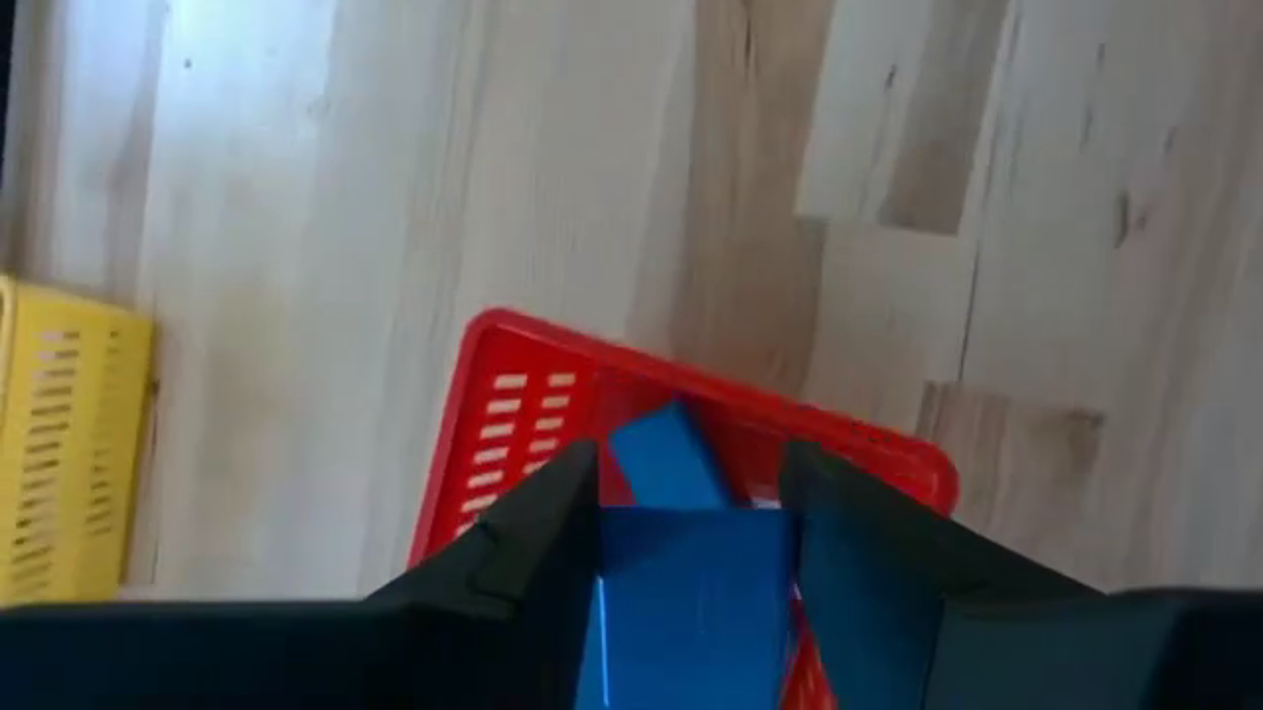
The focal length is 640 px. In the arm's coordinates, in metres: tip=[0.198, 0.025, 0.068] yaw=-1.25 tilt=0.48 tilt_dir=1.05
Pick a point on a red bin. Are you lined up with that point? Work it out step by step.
Red bin: pixel (518, 403)
Where the gripper would land: (695, 472)
Gap right in the picture: about -0.060 m
Gap up in the picture: about 0.007 m
Picture right, in the arm's axes = (cos(yaw), sin(yaw)) = (cos(-1.25), sin(-1.25)) = (0.315, -0.949)
Picture up, in the arm's axes = (-sin(yaw), cos(yaw)) = (0.949, 0.315)
Move = gap right * picture right + gap up * picture up = -0.060 * (0.315, -0.949) + 0.007 * (0.949, 0.315) = (-0.012, 0.059) m
Target = tip + move = (0.198, 0.025) + (-0.012, 0.059) = (0.186, 0.084) m
Length of the move = sqrt((-0.012)^2 + 0.059^2) = 0.060 m
Lined up (within 0.02 m)? 0.060 >= 0.02, so no
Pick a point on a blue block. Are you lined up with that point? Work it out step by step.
Blue block: pixel (691, 594)
Where the gripper would land: (695, 472)
Gap right in the picture: about 0.004 m
Gap up in the picture: about -0.015 m
Picture right, in the arm's axes = (cos(yaw), sin(yaw)) = (cos(-1.25), sin(-1.25)) = (0.315, -0.949)
Picture up, in the arm's axes = (-sin(yaw), cos(yaw)) = (0.949, 0.315)
Move = gap right * picture right + gap up * picture up = 0.004 * (0.315, -0.949) + (-0.015) * (0.949, 0.315) = (-0.013, -0.009) m
Target = tip + move = (0.198, 0.025) + (-0.013, -0.009) = (0.185, 0.016) m
Length of the move = sqrt((-0.013)^2 + (-0.009)^2) = 0.016 m
Lined up (within 0.02 m)? 0.016 < 0.02, so yes
